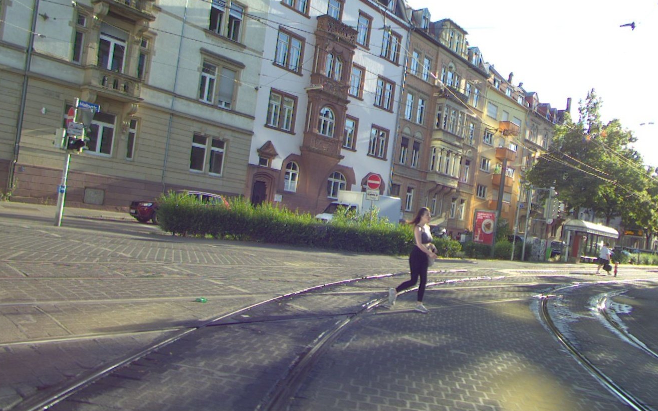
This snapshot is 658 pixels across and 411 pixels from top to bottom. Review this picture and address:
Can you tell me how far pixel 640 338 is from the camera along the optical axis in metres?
8.96

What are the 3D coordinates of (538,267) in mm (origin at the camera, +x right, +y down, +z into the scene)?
(11390, 3250, 25899)

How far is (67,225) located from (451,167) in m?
35.1

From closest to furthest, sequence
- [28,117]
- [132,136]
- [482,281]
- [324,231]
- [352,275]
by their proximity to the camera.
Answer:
1. [352,275]
2. [482,281]
3. [324,231]
4. [28,117]
5. [132,136]

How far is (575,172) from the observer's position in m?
46.4

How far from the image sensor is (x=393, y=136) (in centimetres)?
4091

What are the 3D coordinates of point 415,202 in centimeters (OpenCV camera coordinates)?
(784, -25, 4387)

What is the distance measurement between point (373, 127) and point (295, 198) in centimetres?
941

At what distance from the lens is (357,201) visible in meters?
32.1

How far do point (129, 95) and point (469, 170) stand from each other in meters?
35.2

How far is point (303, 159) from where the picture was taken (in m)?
34.1

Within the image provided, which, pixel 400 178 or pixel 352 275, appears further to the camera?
pixel 400 178

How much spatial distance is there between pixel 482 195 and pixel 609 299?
38.4 meters

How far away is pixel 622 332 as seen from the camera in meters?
9.42

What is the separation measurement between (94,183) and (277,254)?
13.5 m

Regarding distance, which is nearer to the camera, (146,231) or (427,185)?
(146,231)

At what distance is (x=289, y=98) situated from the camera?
3308 centimetres

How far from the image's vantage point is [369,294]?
33.2 ft

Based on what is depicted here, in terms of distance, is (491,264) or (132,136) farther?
(132,136)

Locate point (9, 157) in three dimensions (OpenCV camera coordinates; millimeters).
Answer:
(-13667, -1990, 22753)

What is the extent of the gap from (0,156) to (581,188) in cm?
4681

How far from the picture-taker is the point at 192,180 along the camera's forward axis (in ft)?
94.4

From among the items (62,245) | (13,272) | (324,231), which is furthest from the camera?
(324,231)
